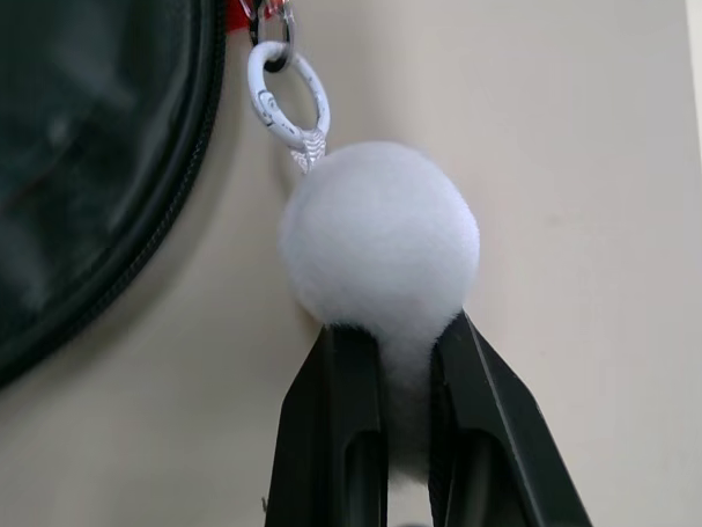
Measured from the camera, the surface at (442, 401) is 6 cm away.
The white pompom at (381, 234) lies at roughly 7 cm from the camera.
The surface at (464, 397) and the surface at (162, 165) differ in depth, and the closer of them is the surface at (464, 397).
